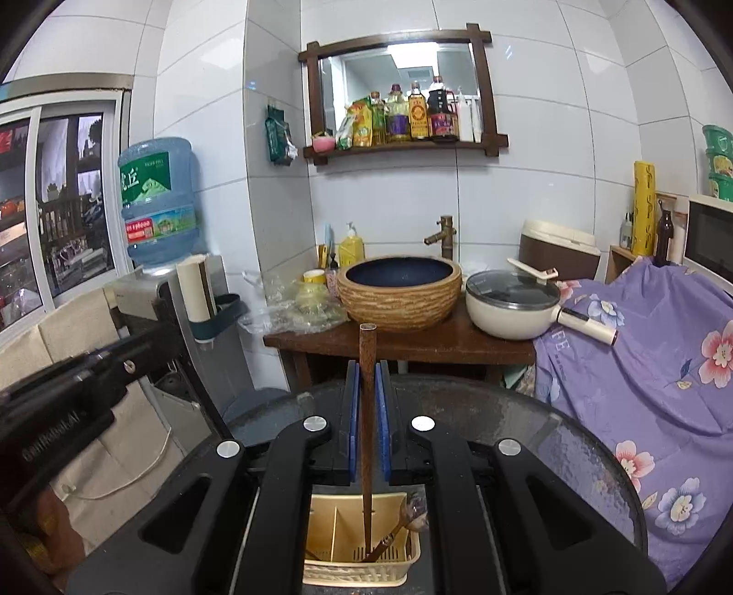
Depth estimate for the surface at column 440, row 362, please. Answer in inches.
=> 27.6 in
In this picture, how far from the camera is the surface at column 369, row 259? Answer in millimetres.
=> 1009 mm
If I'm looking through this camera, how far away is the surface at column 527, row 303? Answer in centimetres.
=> 61.7 cm
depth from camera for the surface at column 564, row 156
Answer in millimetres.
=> 783 mm
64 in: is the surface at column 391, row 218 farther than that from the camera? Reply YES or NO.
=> NO
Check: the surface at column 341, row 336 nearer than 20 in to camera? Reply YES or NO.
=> NO
